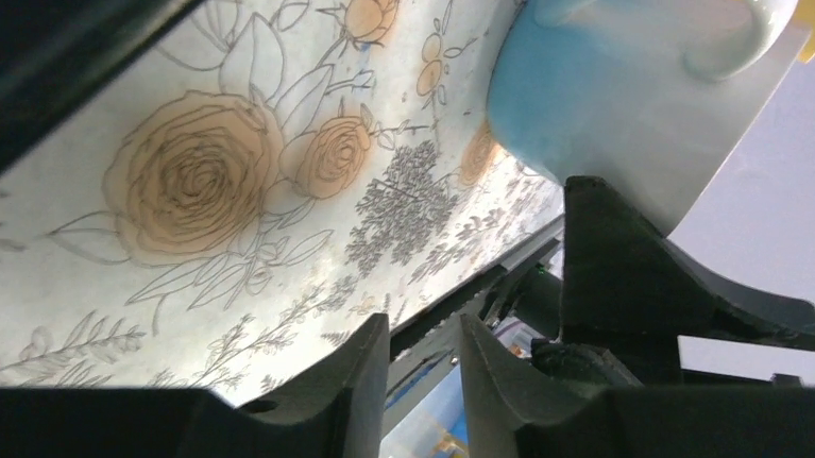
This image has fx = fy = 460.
Query: sideways move needed to align with the floral cloth at <275, 190>?
Result: Measured sideways from the fingers, the position of the floral cloth at <275, 190> is 3.8 cm left.
Query: my fingertips and the mug at <634, 81>, less than 24 cm apart?
Result: Yep
Query: Robot, how far forward along the approach axis is the floral cloth at <275, 190> from your fingertips?
Result: The remaining forward travel before the fingers are even with the floral cloth at <275, 190> is 0.7 cm.
